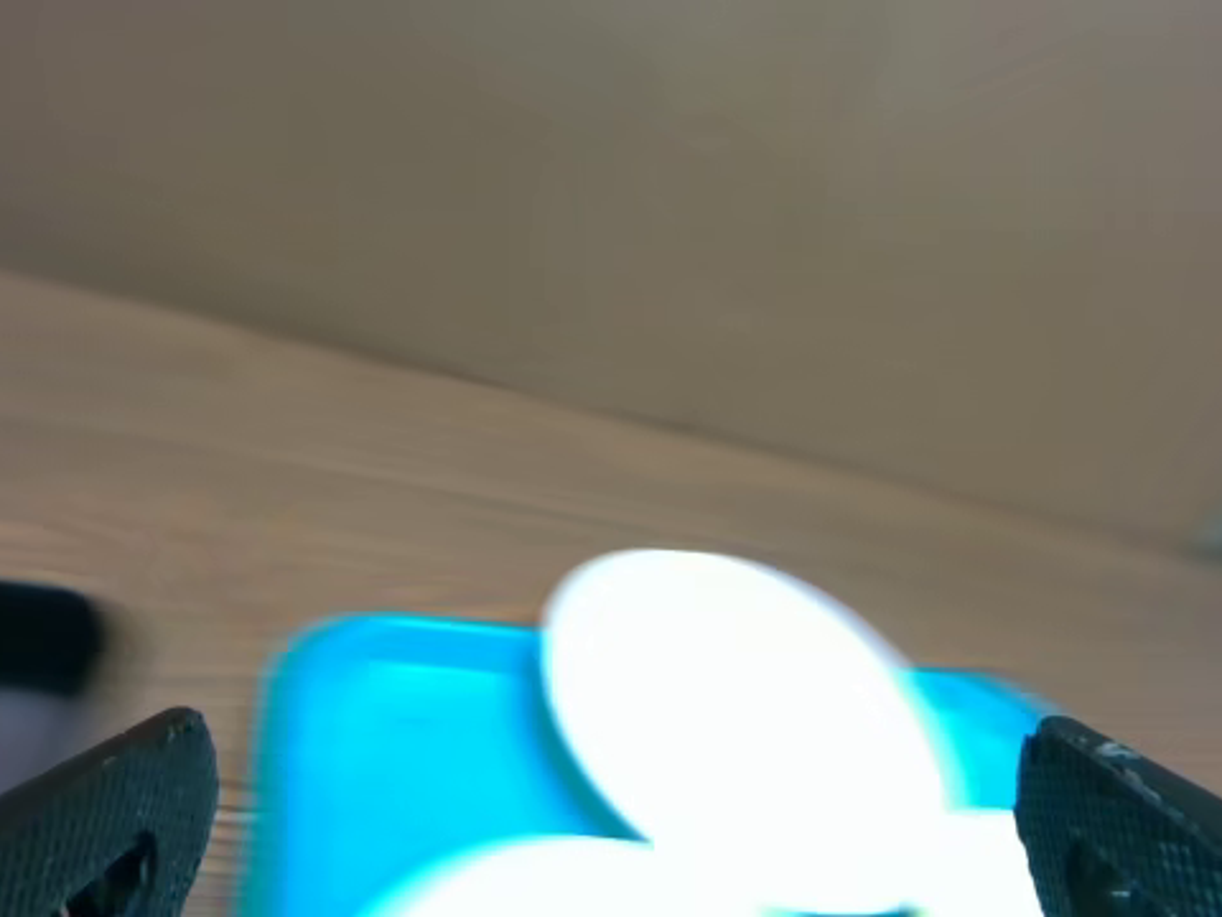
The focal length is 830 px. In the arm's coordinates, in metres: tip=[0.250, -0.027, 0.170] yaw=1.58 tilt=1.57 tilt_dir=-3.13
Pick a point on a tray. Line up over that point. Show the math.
Tray: at (372, 727)
Where the gripper would land: below the picture
Gap right in the picture ≈ -0.031 m
Gap up in the picture ≈ 0.165 m
Picture right, in the arm's axes = (cos(yaw), sin(yaw)) = (cos(1.58), sin(1.58)) = (-0.009, 1.000)
Picture up, in the arm's axes = (-sin(yaw), cos(yaw)) = (-1.000, -0.009)
Move = gap right * picture right + gap up * picture up = -0.031 * (-0.009, 1.000) + 0.165 * (-1.000, -0.009) = (-0.165, -0.032) m
New position = tip + move = (0.250, -0.027) + (-0.165, -0.032) = (0.085, -0.059) m
Distance to move = sqrt((-0.165)^2 + (-0.032)^2) = 0.168 m
Already lined up (within 0.02 m)? 0.168 >= 0.02, so no
